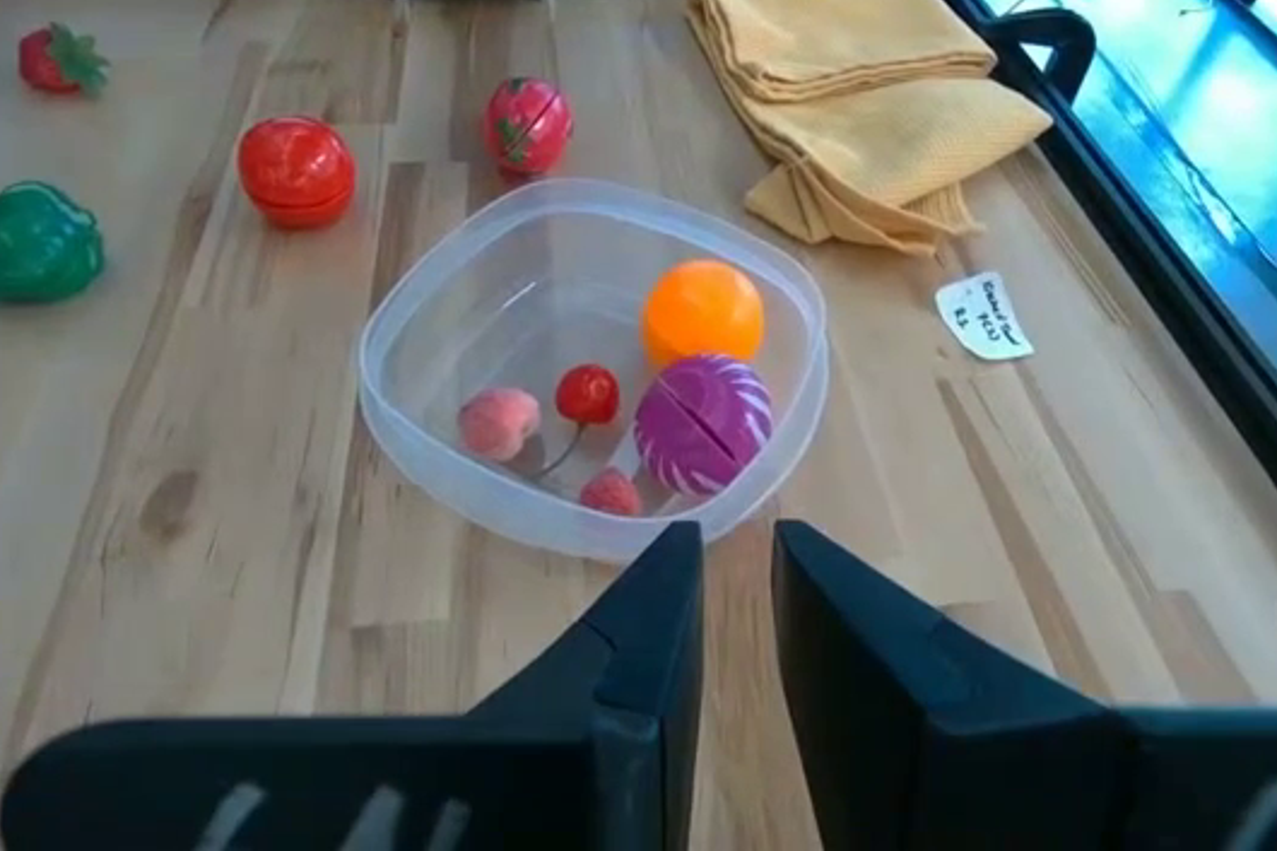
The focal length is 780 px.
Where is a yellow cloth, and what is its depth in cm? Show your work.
Location: (854, 66)
Edges: (743, 118), (1046, 118)
Apparent size = 1046 - 743 = 303 px
Real size ~ 19.6 cm
Distance from the camera = focal length * real size / apparent size = 780 * 19.6 / 303 = 50.5 cm
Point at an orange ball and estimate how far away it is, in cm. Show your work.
Location: (702, 312)
Edges: (641, 317), (763, 306)
Apparent size = sqrt((763 - 641)**2 + (317 - 306)**2) = 122 px
Real size ~ 5.4 cm
Distance from the camera = focal length * real size / apparent size = 780 * 5.4 / 122 = 34.5 cm
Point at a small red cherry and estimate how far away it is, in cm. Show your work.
Location: (591, 389)
Edges: (555, 394), (618, 394)
Apparent size = 618 - 555 = 63 px
Real size ~ 2.6 cm
Distance from the camera = focal length * real size / apparent size = 780 * 2.6 / 63 = 32.2 cm
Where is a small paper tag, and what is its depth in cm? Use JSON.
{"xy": [977, 312], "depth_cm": 41.2}
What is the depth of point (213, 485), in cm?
31.2
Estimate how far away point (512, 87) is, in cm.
42.5
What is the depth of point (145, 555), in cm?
29.2
